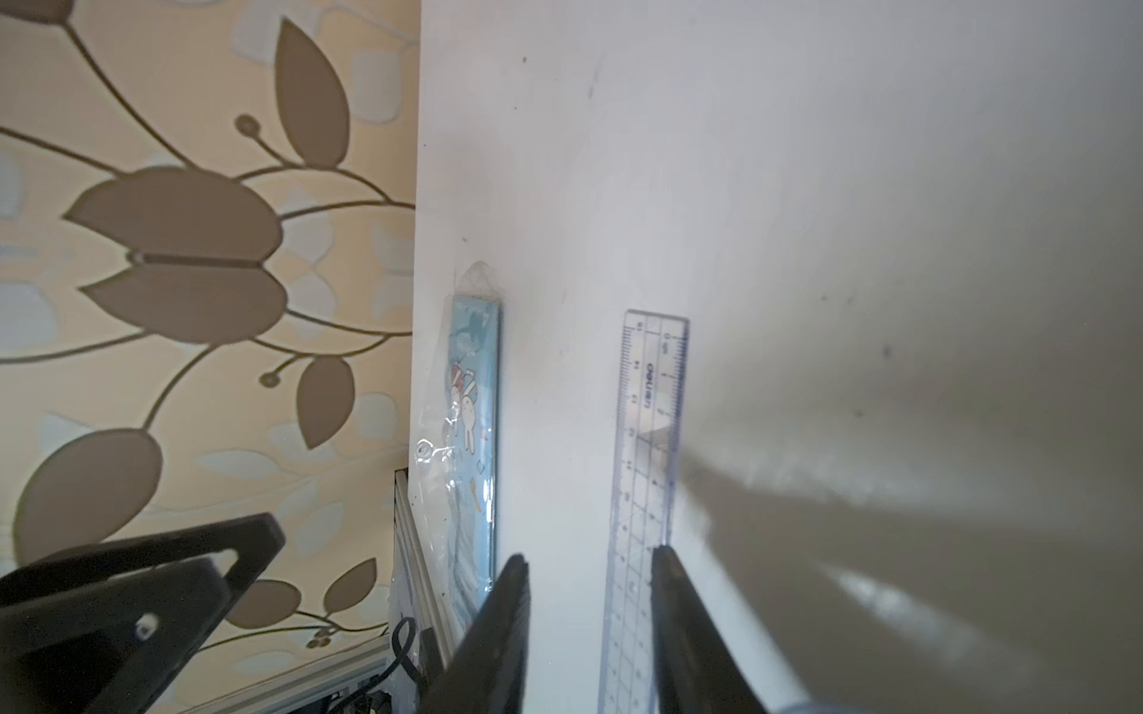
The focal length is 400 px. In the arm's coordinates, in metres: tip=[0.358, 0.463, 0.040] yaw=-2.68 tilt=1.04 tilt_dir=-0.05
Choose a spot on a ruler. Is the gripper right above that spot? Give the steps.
Ruler: at (648, 464)
Going straight down, the gripper lands at: (674, 542)
Error right in the image ≈ -0.010 m
Error up in the image ≈ 0.017 m
Image right, in the arm's axes = (cos(yaw), sin(yaw)) = (cos(-2.68), sin(-2.68)) = (-0.895, -0.445)
Image up, in the arm's axes = (-sin(yaw), cos(yaw)) = (0.445, -0.895)
Move = error right × image right + error up × image up = -0.010 × (-0.895, -0.445) + 0.017 × (0.445, -0.895) = (0.017, -0.011) m
New position = tip + move = (0.358, 0.463) + (0.017, -0.011) = (0.375, 0.452) m
Length of the move = √(0.017² + (-0.011)²) = 0.02025 m
Lined up (within 0.02 m)? 0.02025 ≥ 0.02, so no
